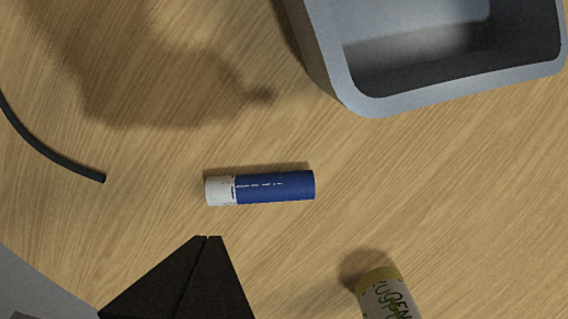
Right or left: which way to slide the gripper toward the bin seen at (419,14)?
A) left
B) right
B
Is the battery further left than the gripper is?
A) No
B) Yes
A
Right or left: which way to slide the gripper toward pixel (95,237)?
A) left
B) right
A
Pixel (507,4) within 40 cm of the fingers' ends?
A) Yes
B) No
A
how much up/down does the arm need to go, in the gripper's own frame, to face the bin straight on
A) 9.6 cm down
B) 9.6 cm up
B
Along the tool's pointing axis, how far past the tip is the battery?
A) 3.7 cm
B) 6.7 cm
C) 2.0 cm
B
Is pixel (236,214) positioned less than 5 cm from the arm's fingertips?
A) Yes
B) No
B
